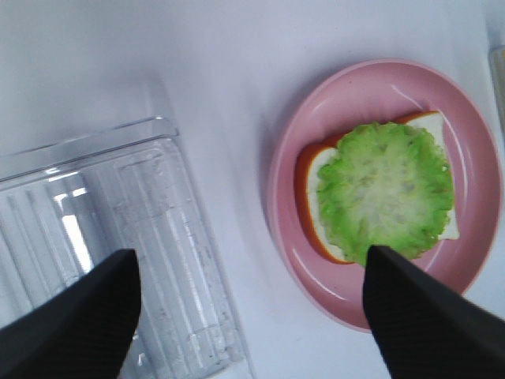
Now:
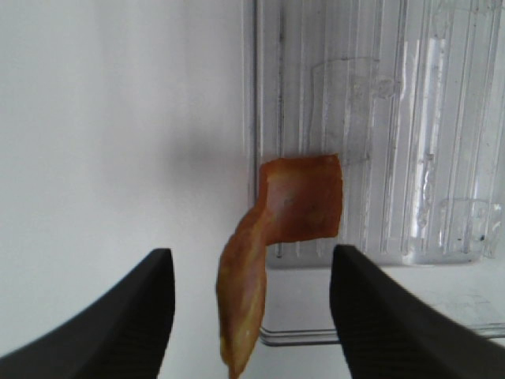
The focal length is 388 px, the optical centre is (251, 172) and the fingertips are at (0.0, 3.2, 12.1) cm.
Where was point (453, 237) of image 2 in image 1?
[206, 356]
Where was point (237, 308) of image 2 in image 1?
out of view
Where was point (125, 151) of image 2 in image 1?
out of view
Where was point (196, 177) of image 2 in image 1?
out of view
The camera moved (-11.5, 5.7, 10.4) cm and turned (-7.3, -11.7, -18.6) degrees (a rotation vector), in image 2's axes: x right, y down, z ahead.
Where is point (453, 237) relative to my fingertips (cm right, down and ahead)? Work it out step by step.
Match in image 1: (206, 356)
Lens distortion: small
With the camera's turn undone = (206, 356) rotated by (7.3, 11.7, 18.6) degrees = (239, 287)
Disparity in x = 239 - 453 = -214 px
Pixels from centre = 239 - 251 = -12 px
Depth = (focal length × move right - pixels from centre × move ahead) / disparity = (388 × (-11.5) - (-12) × 10.4) / (-214) = (-4462 - (-124.8)) / (-214) = -4337.2 / (-214) = 20.3 cm
Right of the camera ≈ 10.4 cm
Down from the camera ≈ 3.4 cm
Offset = (right, down, depth) - fingertips = (10.4, 3.4, 20.3) - (0.0, 3.2, 12.1) = (10.4, 0.2, 8.2) cm
Between the fingers? no
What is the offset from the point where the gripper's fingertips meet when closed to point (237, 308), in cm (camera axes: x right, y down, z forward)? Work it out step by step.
Match in image 1: out of view, so can't triangulate
Depth by eye ≈ 10.9 cm
Right of the camera = (x - centre x) × depth / focal length = (237 - 251) × 10.9 / 388 = -0.4 cm
Down from the camera = (y - centre y) × depth / focal length = (308 - 172) × 10.9 / 388 = 3.8 cm
Offset = (right, down, depth) - fingertips = (-0.4, 3.8, 10.9) - (0.0, 3.2, 12.1) = (-0.4, 0.6, -1.2) cm
Between the fingers? yes
